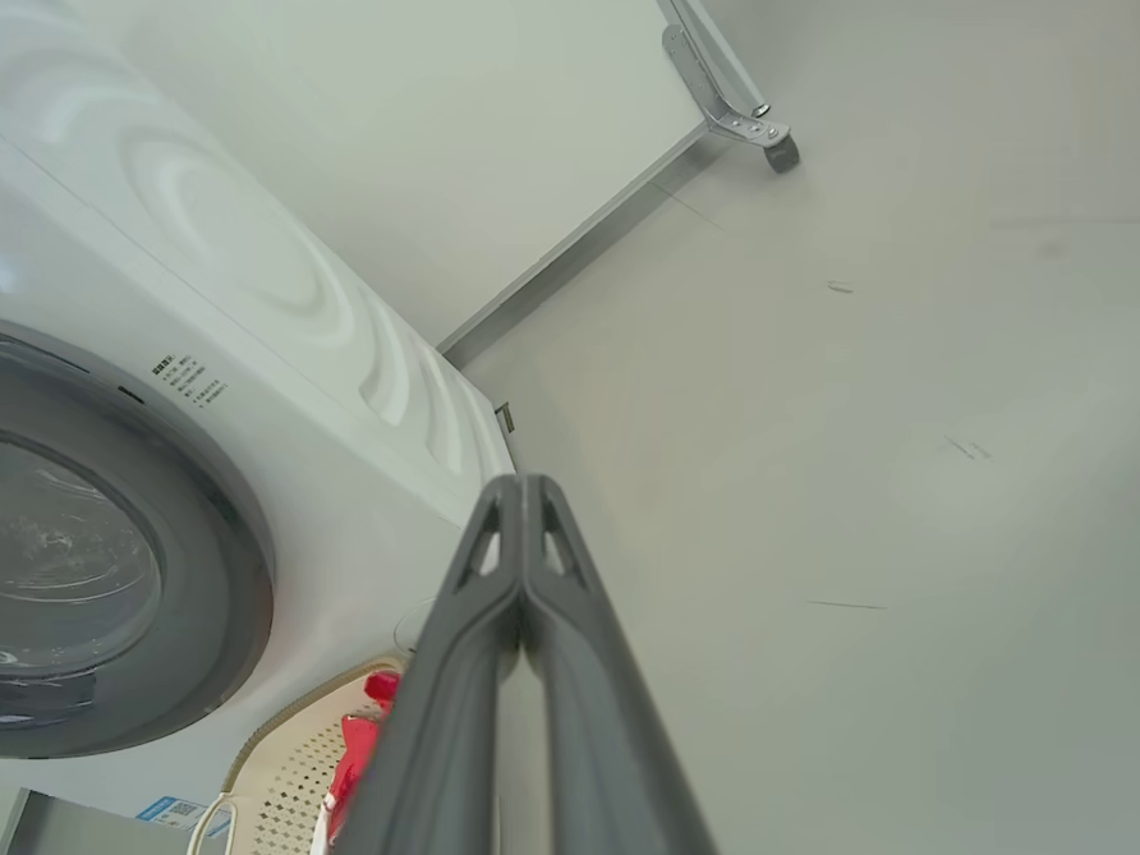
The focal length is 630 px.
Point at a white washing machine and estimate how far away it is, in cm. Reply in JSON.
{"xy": [92, 459], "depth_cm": 46.9}
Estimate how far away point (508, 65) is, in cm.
86.4
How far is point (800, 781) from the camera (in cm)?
45.1
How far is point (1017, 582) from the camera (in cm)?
43.0
